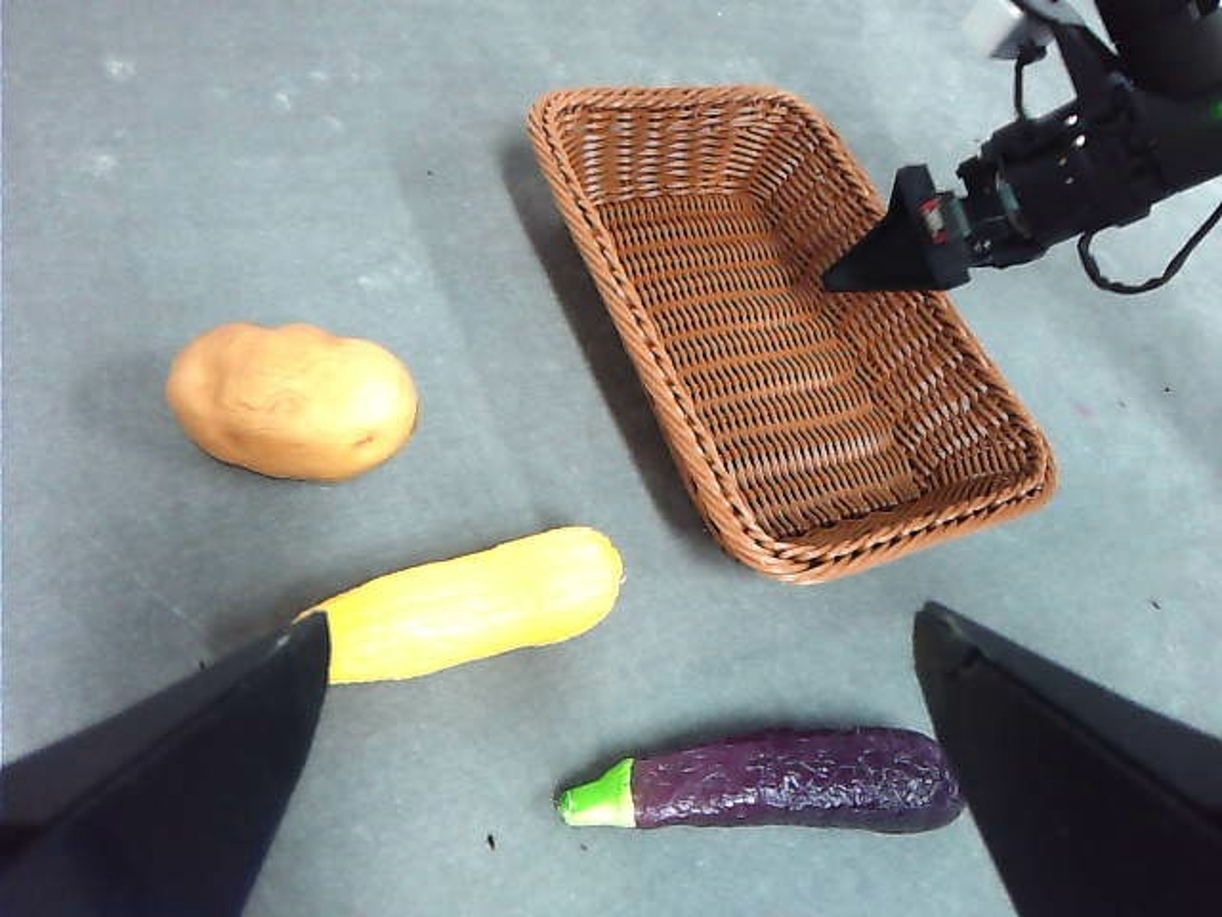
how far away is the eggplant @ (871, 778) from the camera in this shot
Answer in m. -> 0.342 m
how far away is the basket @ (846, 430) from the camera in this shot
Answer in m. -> 0.476 m
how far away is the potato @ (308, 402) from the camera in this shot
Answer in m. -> 0.332 m
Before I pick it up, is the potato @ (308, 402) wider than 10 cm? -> No
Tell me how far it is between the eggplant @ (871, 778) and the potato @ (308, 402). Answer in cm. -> 26.3 cm
